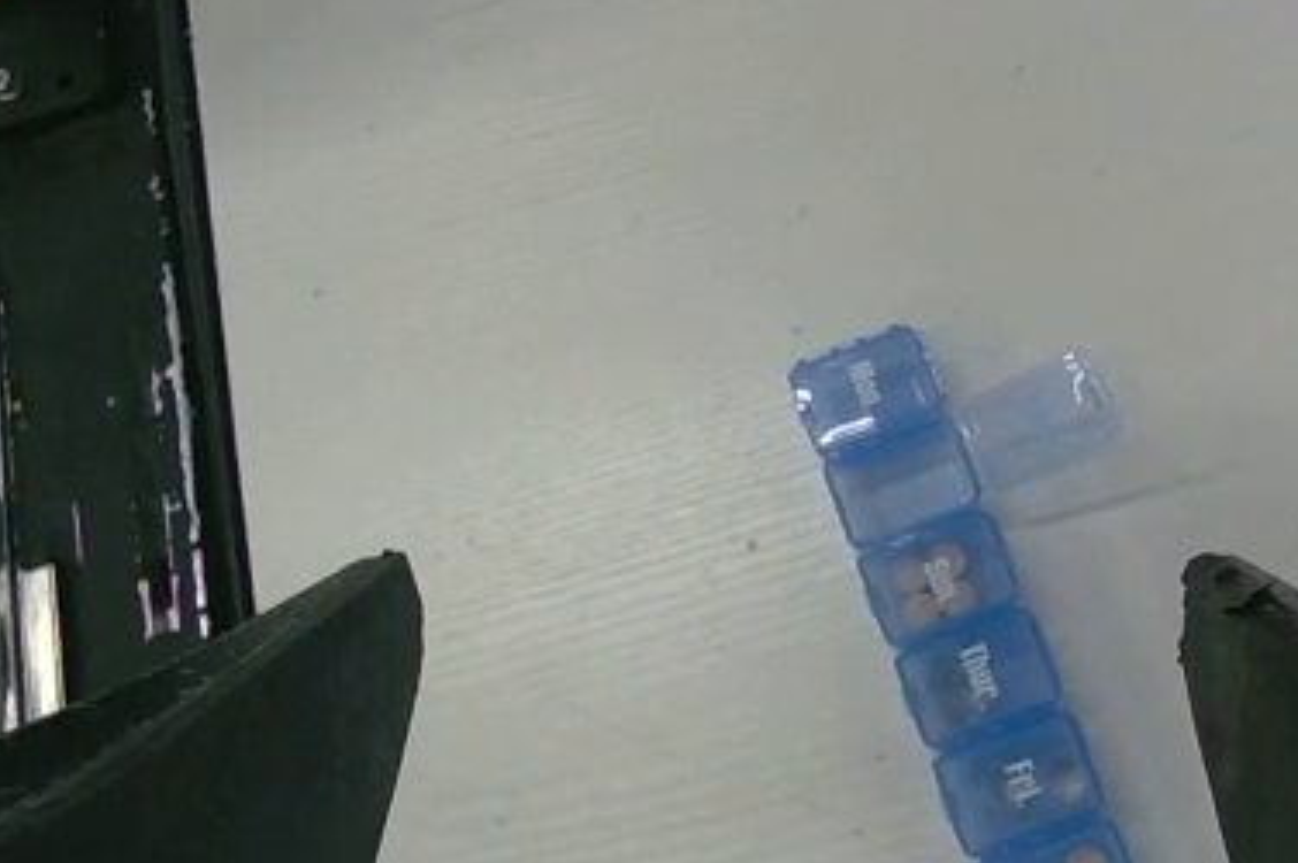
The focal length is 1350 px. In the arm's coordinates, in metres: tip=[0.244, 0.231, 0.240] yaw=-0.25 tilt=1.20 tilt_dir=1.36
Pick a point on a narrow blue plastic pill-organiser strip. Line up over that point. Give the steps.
Narrow blue plastic pill-organiser strip: at (989, 699)
Going straight down, the gripper lands at: (895, 748)
Offset right in the picture ≈ 0.025 m
Offset up in the picture ≈ 0.011 m
Picture right, in the arm's axes = (cos(yaw), sin(yaw)) = (cos(-0.25), sin(-0.25)) = (0.969, -0.247)
Picture up, in the arm's axes = (-sin(yaw), cos(yaw)) = (0.247, 0.969)
Move = offset right × picture right + offset up × picture up = 0.025 × (0.969, -0.247) + 0.011 × (0.247, 0.969) = (0.027, 0.004) m
Goal = tip + move = (0.244, 0.231) + (0.027, 0.004) = (0.271, 0.235) m
Length of the move = √(0.027² + 0.004²) = 0.027 m
Lined up before moving (within 0.02 m)? 0.027 ≥ 0.02, so no
